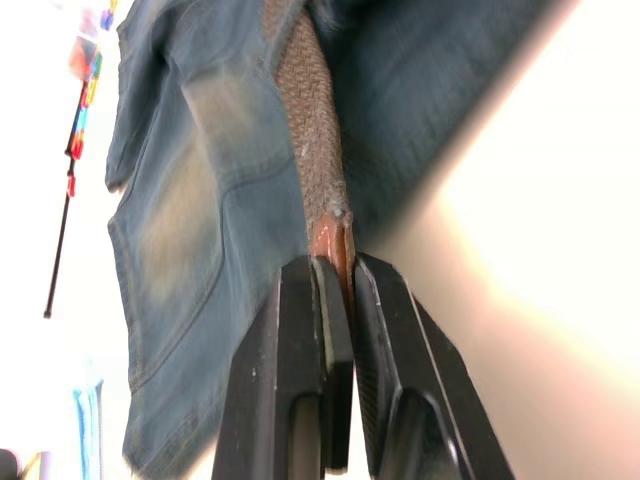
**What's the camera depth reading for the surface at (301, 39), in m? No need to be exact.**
0.14 m.

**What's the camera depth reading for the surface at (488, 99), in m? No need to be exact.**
0.13 m.

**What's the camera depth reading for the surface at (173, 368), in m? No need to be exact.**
0.23 m.

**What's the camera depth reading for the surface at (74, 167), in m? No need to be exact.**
0.66 m.

